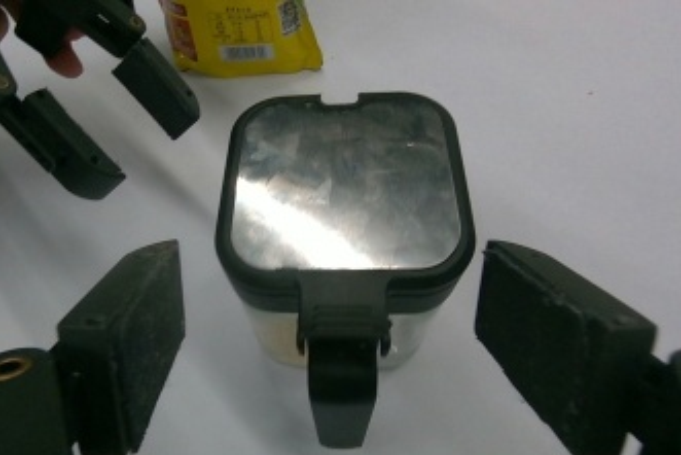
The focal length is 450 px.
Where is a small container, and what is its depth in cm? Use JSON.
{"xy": [346, 237], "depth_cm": 12.4}
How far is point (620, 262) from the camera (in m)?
0.206
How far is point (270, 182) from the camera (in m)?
0.136
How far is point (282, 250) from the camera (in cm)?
12.5
